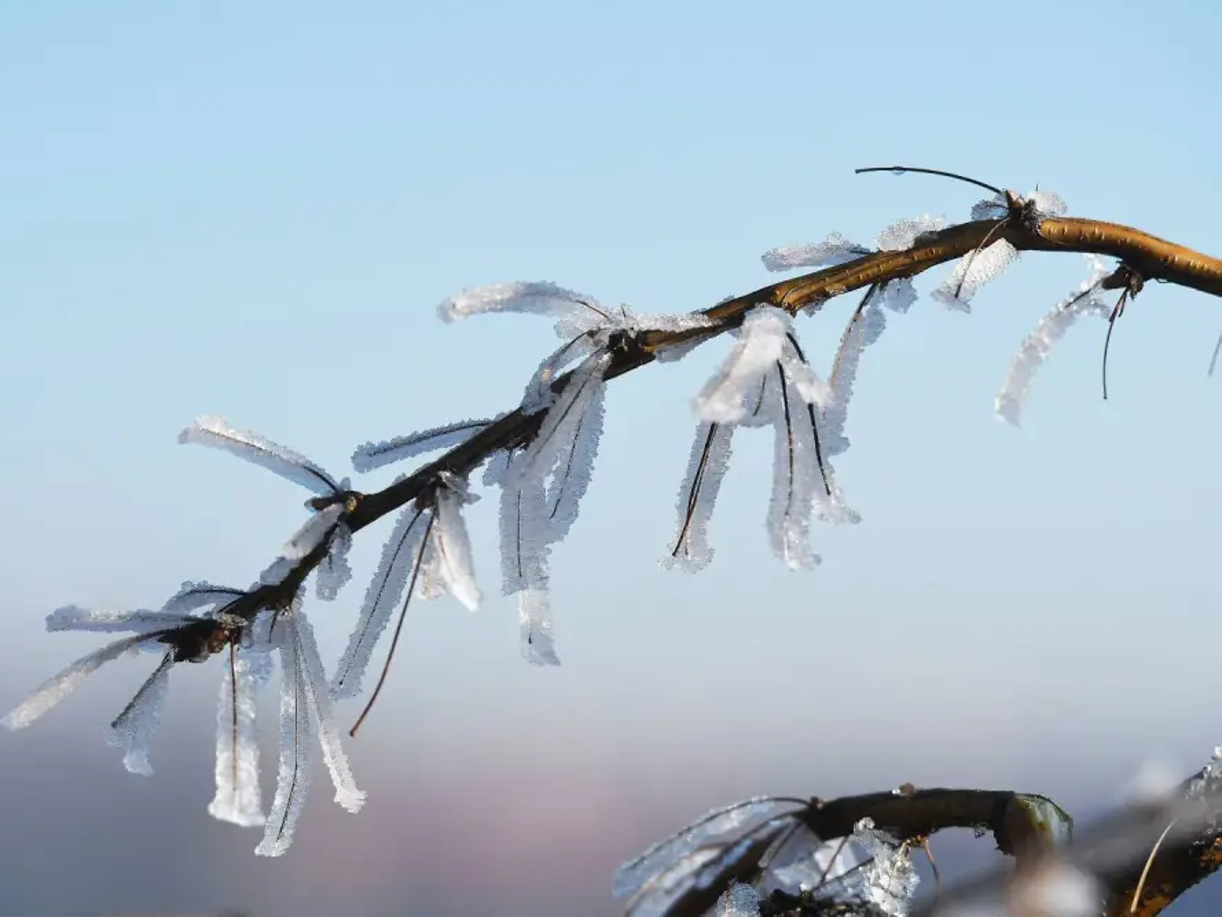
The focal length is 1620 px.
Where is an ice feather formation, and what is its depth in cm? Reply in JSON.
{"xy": [1048, 340], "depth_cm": 17.9}
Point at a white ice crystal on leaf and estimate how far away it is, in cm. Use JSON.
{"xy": [795, 425], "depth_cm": 15.5}
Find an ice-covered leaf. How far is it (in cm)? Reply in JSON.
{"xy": [304, 734], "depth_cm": 16.7}
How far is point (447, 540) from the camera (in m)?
0.151
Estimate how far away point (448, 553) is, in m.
0.151
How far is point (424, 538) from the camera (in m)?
0.155
